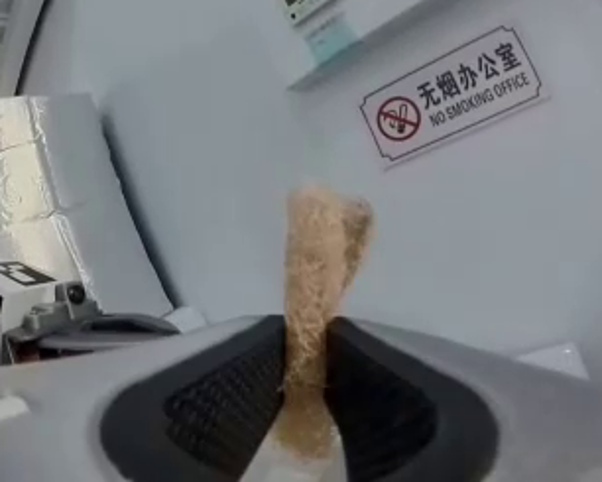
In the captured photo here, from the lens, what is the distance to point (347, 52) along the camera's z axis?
0.367 m

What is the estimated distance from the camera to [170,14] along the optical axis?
0.526 meters

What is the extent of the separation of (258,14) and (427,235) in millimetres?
453

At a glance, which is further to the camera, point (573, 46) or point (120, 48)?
point (120, 48)

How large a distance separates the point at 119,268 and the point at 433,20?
85.3 centimetres

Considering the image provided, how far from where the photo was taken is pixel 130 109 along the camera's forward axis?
0.690 m

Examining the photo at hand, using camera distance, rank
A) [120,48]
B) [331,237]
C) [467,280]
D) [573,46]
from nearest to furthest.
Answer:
1. [331,237]
2. [573,46]
3. [467,280]
4. [120,48]

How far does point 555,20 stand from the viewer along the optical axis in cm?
23.3

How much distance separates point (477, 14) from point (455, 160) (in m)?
0.208

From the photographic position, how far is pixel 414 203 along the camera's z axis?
433mm

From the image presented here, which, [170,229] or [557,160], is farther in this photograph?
[170,229]

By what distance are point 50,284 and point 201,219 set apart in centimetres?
45.3

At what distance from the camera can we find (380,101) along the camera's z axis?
401 mm

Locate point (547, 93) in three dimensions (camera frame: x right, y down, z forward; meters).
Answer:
(0.323, -0.173, 0.283)

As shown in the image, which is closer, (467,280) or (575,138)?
(575,138)

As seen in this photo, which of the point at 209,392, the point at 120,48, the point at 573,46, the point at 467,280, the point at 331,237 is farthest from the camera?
the point at 120,48

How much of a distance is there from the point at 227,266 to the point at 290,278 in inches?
23.37

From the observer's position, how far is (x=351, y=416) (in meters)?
0.099

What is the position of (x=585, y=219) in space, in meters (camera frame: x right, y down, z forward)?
(0.384, -0.007, 0.313)

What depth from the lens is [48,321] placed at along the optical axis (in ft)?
0.666

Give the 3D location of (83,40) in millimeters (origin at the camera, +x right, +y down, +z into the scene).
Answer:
(-771, -645, 740)

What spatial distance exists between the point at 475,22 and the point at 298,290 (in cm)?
42.6

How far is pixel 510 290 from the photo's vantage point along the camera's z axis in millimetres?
402
